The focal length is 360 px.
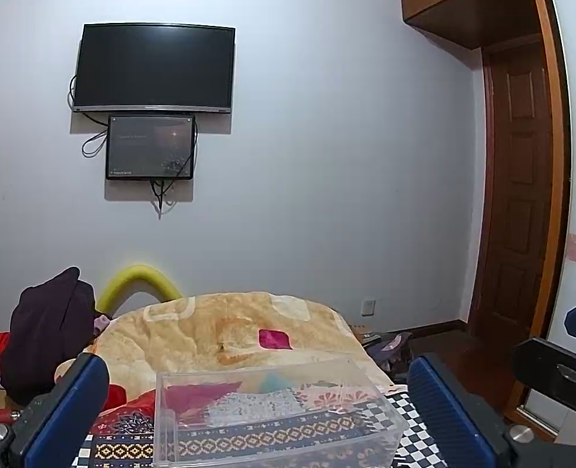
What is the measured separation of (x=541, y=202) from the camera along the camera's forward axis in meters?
1.783

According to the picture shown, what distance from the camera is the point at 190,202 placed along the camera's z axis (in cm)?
165.1

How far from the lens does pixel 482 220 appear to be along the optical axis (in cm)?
226.9

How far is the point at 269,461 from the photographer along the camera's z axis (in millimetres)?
281

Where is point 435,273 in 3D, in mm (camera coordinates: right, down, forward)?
(990, 254, 2272)

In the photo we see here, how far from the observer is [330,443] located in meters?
0.301

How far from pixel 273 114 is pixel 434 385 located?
176.5 cm

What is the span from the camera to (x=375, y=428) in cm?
37.2

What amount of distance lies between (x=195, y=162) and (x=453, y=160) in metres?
1.645

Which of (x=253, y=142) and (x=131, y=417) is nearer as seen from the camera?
(x=131, y=417)

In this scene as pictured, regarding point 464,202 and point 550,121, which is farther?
point 464,202

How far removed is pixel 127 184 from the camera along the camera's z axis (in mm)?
1532

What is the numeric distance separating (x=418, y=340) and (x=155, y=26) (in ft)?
7.778

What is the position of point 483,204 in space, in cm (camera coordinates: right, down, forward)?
(137.1, -21.7, 226.4)

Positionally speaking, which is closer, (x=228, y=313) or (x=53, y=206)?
(x=228, y=313)

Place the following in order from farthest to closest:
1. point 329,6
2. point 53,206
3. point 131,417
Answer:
point 329,6 > point 53,206 > point 131,417

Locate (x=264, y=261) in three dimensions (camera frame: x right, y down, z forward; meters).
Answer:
(-0.117, 0.141, 1.825)

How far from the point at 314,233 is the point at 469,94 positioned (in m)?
1.556

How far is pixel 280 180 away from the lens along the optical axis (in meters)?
1.794

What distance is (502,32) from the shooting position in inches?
69.21

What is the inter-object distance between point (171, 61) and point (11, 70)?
82.1 centimetres

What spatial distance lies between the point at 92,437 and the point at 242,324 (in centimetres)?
60.1

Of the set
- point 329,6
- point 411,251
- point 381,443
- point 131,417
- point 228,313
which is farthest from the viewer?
point 411,251
